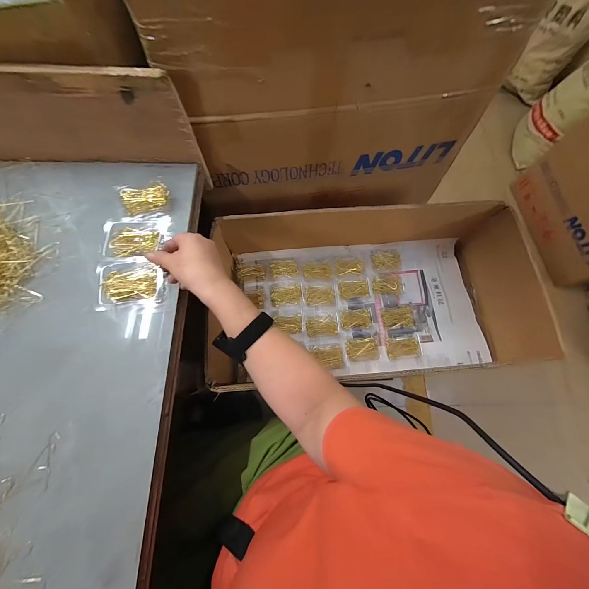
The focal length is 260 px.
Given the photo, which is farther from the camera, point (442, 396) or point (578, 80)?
point (578, 80)

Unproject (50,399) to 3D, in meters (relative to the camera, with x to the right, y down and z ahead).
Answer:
(-0.318, 0.137, 0.337)

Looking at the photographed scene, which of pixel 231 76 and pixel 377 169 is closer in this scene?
pixel 231 76

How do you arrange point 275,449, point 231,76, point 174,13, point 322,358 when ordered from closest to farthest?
point 174,13 < point 231,76 < point 275,449 < point 322,358

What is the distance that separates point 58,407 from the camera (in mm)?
335

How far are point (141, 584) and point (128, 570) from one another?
0.98 inches

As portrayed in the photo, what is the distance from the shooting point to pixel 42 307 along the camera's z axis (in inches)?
14.68

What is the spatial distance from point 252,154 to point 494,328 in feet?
2.10

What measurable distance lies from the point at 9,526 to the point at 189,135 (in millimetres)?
551

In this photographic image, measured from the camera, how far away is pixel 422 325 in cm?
62.2

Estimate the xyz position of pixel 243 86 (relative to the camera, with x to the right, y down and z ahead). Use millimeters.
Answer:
(-79, -326, 404)

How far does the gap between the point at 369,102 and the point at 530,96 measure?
2376 mm

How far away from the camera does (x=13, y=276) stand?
37.7 centimetres

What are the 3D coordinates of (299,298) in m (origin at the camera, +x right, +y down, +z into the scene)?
(0.013, 0.009, 0.637)

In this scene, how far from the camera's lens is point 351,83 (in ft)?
1.35

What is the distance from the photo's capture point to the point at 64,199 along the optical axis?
1.414ft

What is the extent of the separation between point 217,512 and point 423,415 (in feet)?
3.01

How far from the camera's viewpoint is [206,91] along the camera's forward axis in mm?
400

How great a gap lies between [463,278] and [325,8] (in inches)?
24.53

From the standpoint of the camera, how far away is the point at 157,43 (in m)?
0.35

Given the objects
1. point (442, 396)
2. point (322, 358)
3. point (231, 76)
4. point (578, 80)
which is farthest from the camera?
point (578, 80)

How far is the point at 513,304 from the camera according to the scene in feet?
1.73

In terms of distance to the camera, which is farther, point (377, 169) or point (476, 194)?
point (476, 194)
